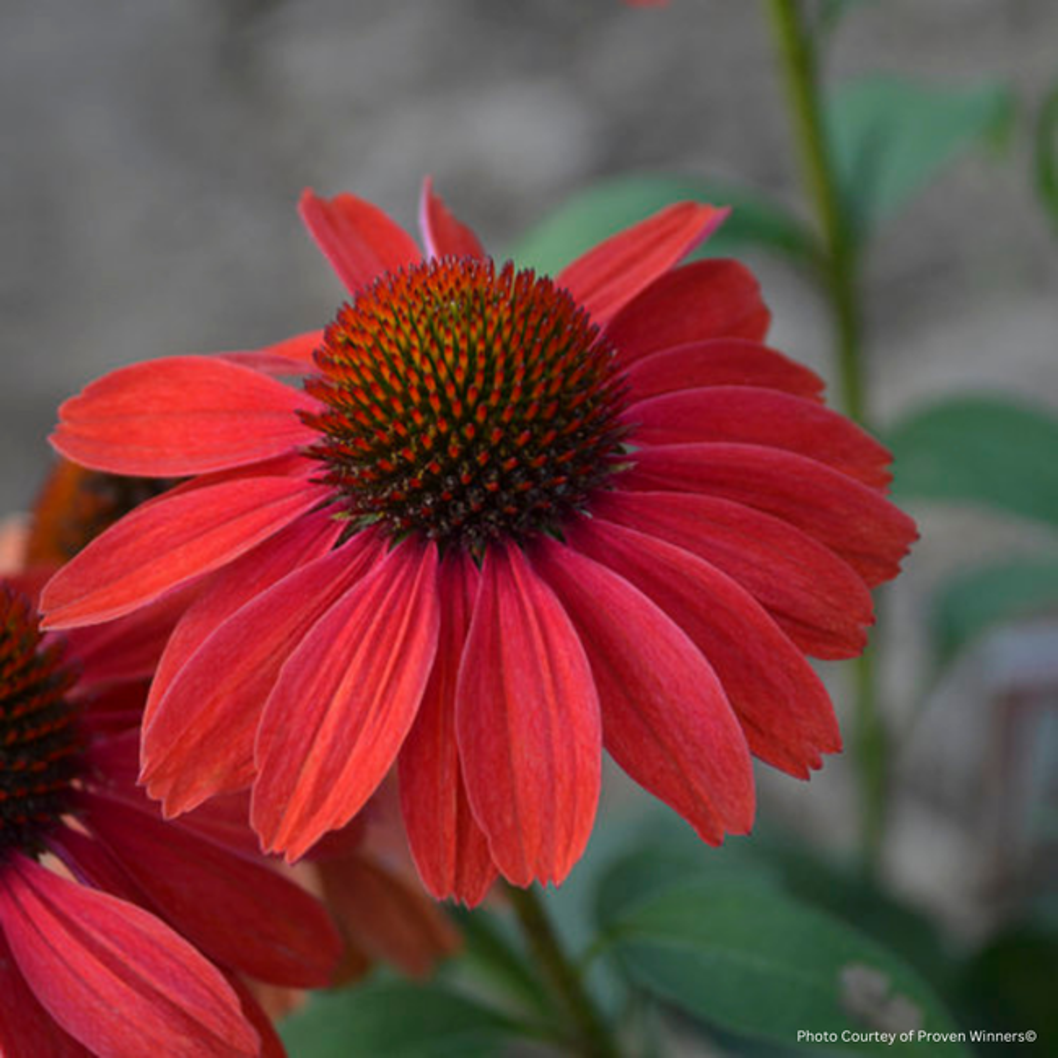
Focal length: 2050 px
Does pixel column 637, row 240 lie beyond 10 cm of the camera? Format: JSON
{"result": true}
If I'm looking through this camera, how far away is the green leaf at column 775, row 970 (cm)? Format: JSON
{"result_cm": 23.8}
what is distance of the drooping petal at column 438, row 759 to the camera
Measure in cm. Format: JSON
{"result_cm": 19.4}
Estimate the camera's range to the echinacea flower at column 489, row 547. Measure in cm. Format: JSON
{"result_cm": 21.2}
